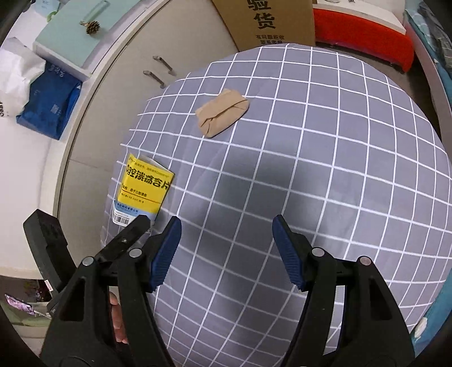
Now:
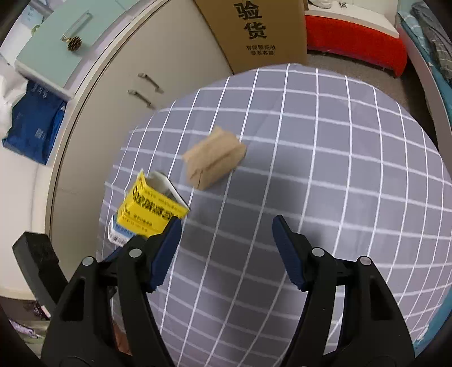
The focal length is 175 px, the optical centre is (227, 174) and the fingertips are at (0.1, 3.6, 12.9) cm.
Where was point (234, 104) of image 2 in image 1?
[240, 73]
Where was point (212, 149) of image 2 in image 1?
[220, 103]
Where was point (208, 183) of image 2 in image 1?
[216, 129]
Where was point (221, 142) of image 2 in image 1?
[229, 98]
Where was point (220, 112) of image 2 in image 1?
[228, 78]
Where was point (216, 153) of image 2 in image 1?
[224, 106]
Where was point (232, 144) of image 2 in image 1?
[238, 99]
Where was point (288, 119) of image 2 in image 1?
[285, 82]
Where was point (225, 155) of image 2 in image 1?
[231, 106]
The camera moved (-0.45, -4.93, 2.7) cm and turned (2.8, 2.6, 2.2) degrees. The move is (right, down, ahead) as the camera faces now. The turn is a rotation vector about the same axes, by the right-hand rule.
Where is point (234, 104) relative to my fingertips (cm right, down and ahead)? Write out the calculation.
Same point in image 1: (240, 73)
Lens distortion: too large to triangulate
Estimated depth ≈ 19.4 cm
Right of the camera ≈ 0.8 cm
Down from the camera ≈ -8.3 cm
From the fingertips = (right, down, depth) - fingertips = (0.8, -8.3, 19.4) - (0.1, 3.6, 12.9) = (0.7, -11.9, 6.5) cm
Is that point where the fingertips would close? no
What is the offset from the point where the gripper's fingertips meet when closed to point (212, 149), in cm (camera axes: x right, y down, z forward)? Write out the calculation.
Same point in image 1: (220, 103)
Lens distortion: too large to triangulate
Estimated depth ≈ 16.8 cm
Right of the camera = (x - centre x) × depth / focal length = (212 - 227) × 16.8 / 175 = -1.4 cm
Down from the camera = (y - centre y) × depth / focal length = (149 - 174) × 16.8 / 175 = -2.4 cm
From the fingertips = (right, down, depth) - fingertips = (-1.4, -2.4, 16.8) - (0.1, 3.6, 12.9) = (-1.5, -6.0, 3.9) cm
Is that point where the fingertips would close? no
